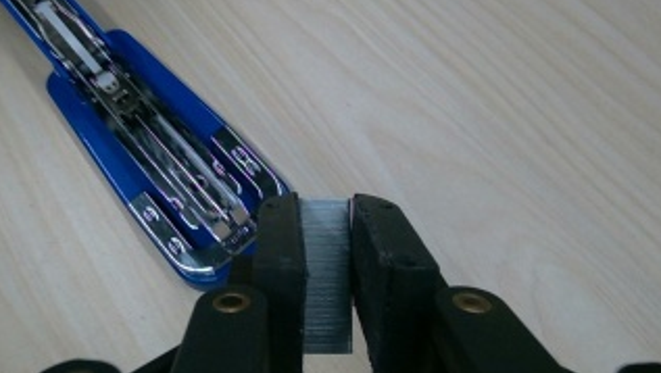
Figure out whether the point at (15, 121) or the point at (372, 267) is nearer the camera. the point at (372, 267)
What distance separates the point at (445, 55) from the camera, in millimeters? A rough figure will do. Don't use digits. two hundred twenty-five millimetres
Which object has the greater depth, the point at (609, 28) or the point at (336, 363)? the point at (609, 28)
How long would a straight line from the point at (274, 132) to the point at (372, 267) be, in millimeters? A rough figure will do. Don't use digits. one hundred thirty-seven millimetres
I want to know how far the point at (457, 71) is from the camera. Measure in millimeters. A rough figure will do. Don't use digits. two hundred twenty-one millimetres
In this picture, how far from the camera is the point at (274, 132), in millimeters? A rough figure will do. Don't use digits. two hundred eight millimetres
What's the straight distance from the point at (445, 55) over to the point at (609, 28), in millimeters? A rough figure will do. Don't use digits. seventy-nine millimetres
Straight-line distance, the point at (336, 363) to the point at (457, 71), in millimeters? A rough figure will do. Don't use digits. one hundred forty-three millimetres
